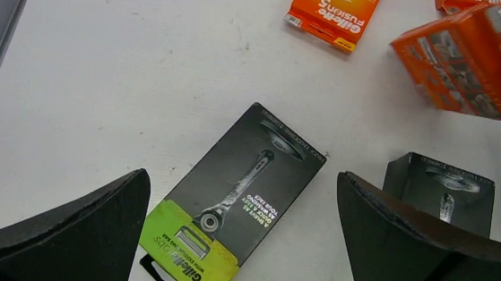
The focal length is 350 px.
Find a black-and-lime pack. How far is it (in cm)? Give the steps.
Position in the image: (213, 219)
Opposite edges: (168, 273), (288, 127)
Size in pixels = √((288 - 168)² + (273 - 127)²) = 189 px
Real size ≈ 18.0 cm
Distance from the camera = focal length · real size / size in pixels = 350 · 18.0 / 189 = 33.3 cm
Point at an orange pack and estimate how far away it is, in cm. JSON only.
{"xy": [332, 7], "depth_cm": 45.4}
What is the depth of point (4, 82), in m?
0.410
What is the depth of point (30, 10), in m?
0.441
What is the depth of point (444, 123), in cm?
44.5
